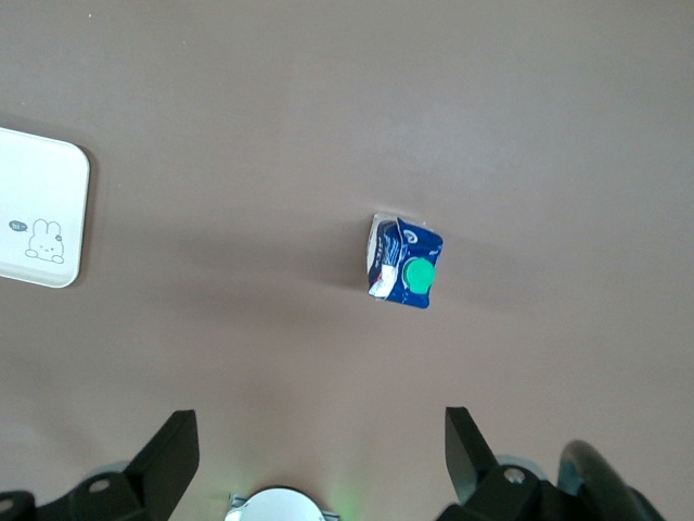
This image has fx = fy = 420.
Does the end effector need a leftward or rightward shift to align with the milk @ (405, 264)?
Answer:
right
What's the approach distance from the fingertips to the milk @ (405, 264)? In millimetres, please. Roughly is fine. Leave out the unit.
Answer:
265
Does the hand have to go higher or lower in its camera image to point at the milk @ (405, 264)?
Answer:
up
